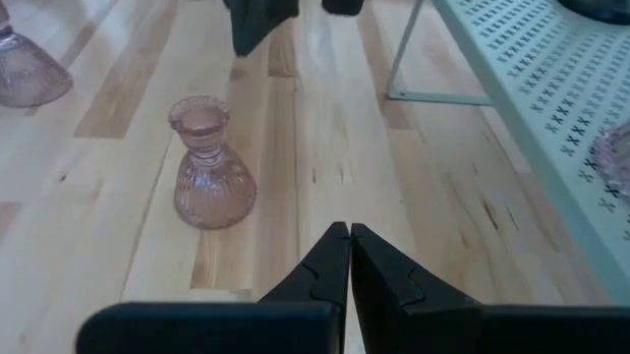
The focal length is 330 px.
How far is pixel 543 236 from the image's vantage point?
28.3 centimetres

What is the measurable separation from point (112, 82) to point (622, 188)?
0.426 metres

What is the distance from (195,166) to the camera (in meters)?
0.240

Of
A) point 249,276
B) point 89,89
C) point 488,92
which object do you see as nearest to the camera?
point 488,92

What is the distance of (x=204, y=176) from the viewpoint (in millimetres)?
244

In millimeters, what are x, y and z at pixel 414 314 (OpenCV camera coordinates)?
(16, 23, 54)

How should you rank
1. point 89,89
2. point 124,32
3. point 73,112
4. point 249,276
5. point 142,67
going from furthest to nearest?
point 124,32 → point 142,67 → point 89,89 → point 73,112 → point 249,276

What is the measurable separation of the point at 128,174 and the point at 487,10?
0.319 m

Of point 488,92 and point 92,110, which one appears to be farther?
point 92,110

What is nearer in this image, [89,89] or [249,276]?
[249,276]

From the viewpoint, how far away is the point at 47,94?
0.333 metres

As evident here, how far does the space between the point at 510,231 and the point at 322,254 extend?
265 millimetres

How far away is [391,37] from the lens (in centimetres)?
48.2

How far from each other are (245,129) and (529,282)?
0.281 m

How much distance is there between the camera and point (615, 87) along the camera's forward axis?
19.7cm

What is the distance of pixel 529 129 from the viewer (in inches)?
6.44

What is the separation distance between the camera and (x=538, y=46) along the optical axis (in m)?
0.222

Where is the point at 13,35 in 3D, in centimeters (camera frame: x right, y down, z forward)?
(-27.5, -12.9, 30.5)

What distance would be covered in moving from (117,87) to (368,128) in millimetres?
271

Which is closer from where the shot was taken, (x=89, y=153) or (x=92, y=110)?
(x=89, y=153)

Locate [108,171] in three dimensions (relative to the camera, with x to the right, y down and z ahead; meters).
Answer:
(-0.176, -0.005, 0.283)

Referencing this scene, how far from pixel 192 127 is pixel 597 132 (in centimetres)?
22.6

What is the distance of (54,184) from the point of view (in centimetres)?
27.0
